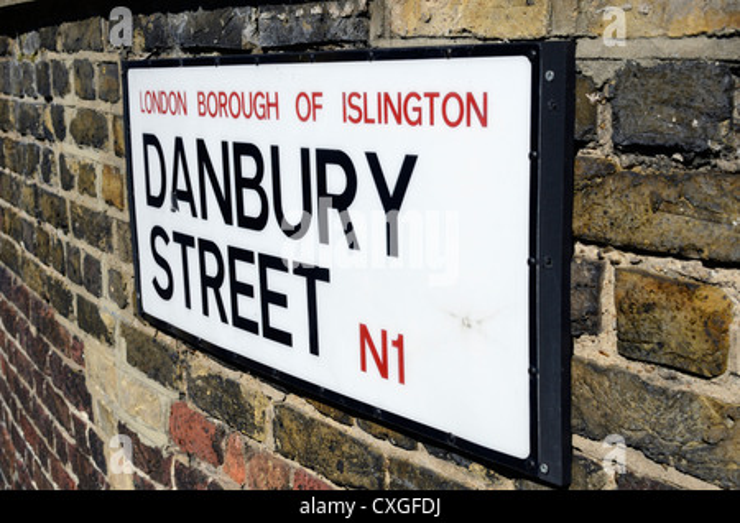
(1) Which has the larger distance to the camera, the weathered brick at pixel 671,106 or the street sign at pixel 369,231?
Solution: The street sign
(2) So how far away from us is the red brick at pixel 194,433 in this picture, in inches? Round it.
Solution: 61 inches
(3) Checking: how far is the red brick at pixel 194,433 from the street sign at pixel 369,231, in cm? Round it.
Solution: 47 centimeters
